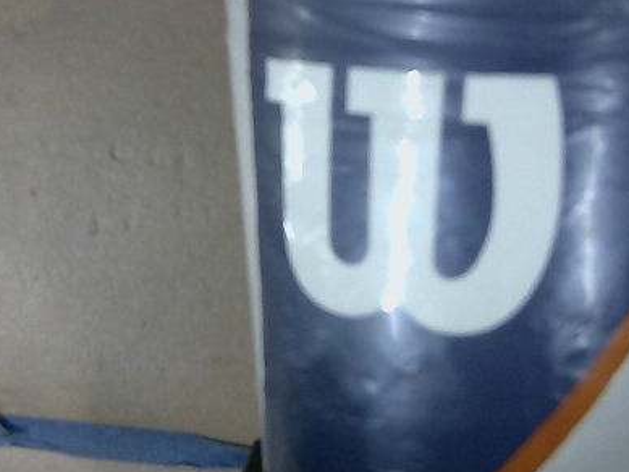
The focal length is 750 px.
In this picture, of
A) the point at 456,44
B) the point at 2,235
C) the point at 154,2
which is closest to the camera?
the point at 456,44

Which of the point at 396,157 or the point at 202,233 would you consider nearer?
the point at 396,157

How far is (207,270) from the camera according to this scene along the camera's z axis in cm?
17.2

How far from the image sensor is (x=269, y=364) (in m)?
0.104

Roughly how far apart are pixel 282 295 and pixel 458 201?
0.027m

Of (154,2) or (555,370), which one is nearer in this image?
(555,370)

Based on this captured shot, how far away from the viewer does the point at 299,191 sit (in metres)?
0.091

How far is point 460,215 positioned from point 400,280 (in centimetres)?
1.0

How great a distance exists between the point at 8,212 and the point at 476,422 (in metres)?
0.124

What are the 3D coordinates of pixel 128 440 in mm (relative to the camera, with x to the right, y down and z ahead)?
(-45, 49, 189)

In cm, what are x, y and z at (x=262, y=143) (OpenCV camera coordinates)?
(-0.6, -1.2, 9.5)

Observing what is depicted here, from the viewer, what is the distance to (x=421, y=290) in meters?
0.087

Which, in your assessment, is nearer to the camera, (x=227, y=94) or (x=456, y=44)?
(x=456, y=44)

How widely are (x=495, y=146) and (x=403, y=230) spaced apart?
0.56 inches

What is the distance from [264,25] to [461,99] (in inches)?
1.07

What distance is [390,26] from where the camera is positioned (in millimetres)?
82

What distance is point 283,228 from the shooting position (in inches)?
3.69

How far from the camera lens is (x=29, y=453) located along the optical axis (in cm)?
19.4

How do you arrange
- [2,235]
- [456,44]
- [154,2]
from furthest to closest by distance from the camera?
[2,235] > [154,2] > [456,44]

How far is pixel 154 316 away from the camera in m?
0.177

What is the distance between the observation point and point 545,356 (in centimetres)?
8.7

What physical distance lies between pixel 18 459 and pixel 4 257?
54 mm

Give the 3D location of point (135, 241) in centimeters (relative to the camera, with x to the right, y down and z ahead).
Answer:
(-4.0, 0.1, 17.2)
